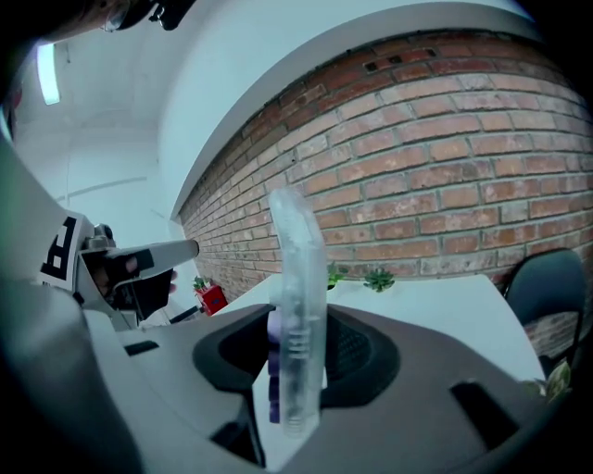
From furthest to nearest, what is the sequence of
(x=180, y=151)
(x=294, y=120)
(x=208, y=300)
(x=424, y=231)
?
(x=208, y=300) → (x=180, y=151) → (x=294, y=120) → (x=424, y=231)

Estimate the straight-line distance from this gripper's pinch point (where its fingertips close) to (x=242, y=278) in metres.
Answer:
0.872

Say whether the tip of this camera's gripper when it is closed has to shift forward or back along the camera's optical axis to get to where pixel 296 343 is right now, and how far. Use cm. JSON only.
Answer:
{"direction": "back", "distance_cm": 3.2}

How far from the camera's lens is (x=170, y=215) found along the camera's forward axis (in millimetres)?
1333

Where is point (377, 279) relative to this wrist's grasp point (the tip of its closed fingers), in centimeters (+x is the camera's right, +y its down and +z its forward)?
(18.7, 4.6, 17.4)

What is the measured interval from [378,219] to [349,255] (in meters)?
0.137

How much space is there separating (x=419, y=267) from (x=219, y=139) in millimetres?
863

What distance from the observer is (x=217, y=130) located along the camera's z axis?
1.415 ft

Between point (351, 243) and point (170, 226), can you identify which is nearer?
point (351, 243)

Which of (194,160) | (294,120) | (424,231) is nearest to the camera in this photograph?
(424,231)

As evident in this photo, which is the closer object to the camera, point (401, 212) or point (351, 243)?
point (401, 212)

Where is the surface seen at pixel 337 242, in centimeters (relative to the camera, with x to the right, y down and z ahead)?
(12.7, 2.2, 42.5)

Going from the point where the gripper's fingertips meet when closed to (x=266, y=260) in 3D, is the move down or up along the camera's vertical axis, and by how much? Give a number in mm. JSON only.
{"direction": "down", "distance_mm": 71}

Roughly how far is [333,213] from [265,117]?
453 millimetres

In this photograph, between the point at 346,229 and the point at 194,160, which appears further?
the point at 194,160

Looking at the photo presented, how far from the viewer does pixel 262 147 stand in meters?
0.489

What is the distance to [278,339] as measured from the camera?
3.22 inches

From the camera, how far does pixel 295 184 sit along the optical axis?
458mm

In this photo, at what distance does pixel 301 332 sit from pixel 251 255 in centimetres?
69.2

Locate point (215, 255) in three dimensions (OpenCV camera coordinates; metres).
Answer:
(-0.667, 0.164, 1.047)

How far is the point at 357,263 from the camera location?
40.5cm

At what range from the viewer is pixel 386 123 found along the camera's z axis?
0.838 feet

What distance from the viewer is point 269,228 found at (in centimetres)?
58.7

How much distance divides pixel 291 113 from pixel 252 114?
159 millimetres

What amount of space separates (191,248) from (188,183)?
988mm

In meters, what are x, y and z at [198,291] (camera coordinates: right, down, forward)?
(-0.990, 0.568, 1.188)

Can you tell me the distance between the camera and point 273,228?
57.0cm
